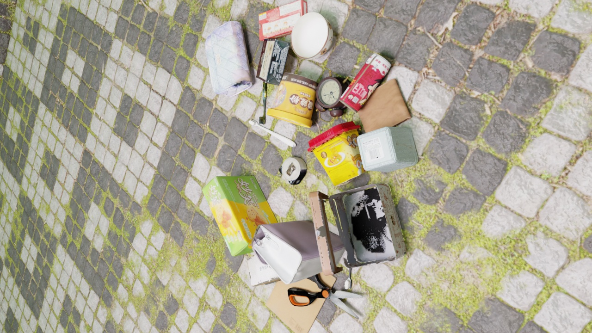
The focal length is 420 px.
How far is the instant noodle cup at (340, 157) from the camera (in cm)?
100.2
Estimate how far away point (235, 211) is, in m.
1.122
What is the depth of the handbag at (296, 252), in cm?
102.1
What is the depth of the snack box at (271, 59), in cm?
113.4
